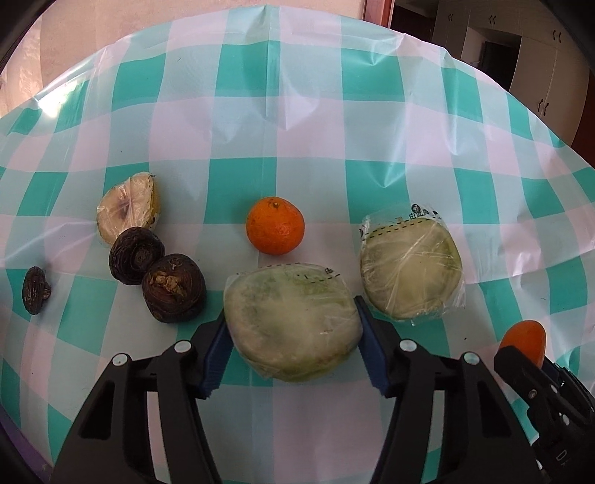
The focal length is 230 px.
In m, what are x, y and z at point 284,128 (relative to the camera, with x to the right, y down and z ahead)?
(-0.010, -0.099, 0.177)

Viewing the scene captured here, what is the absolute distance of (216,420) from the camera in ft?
0.28

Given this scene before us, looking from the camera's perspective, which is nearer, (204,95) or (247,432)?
(247,432)

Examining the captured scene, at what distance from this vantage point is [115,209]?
0.14m

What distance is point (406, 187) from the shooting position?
0.18 m

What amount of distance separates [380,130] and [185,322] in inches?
8.29

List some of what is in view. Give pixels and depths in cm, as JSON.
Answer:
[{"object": "checked tablecloth", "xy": [297, 134], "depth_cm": 17.9}, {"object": "small mandarin", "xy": [275, 231], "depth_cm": 13.9}]

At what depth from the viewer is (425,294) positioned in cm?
11.1

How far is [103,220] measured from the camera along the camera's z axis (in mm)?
132

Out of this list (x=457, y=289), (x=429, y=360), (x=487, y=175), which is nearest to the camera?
(x=429, y=360)

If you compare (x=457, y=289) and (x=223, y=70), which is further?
(x=223, y=70)

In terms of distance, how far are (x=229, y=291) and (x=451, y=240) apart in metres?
0.13

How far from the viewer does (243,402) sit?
3.77 inches

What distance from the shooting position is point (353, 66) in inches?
6.22

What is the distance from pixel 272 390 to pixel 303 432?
29 millimetres

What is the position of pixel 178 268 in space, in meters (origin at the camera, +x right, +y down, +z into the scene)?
(-0.068, 0.014, 0.119)

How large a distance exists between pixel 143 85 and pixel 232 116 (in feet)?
0.34

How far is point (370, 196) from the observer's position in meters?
0.18
